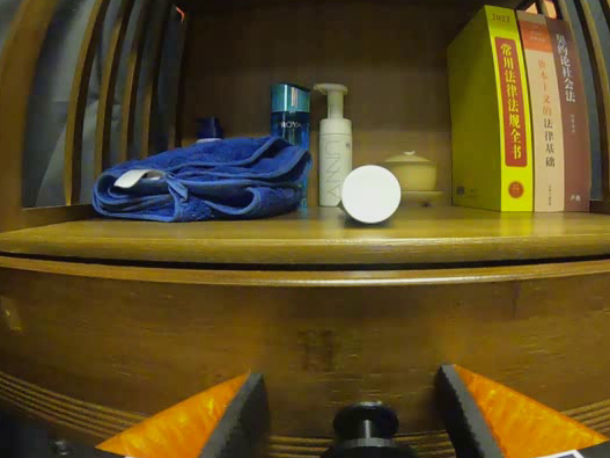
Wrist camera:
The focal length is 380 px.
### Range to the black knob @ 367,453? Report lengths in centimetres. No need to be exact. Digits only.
12

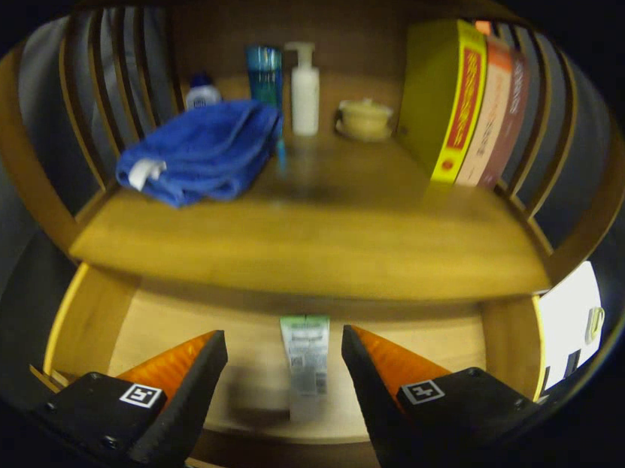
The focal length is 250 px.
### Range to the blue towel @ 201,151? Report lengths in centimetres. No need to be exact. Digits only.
23

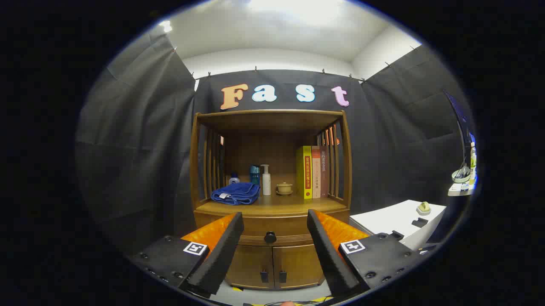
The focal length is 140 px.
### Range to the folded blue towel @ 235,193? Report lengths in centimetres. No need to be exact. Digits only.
57

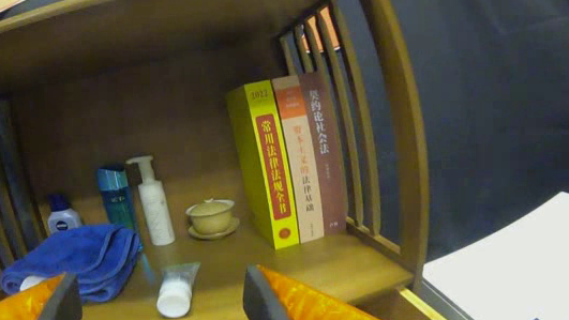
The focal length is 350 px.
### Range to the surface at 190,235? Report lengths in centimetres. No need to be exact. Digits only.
62

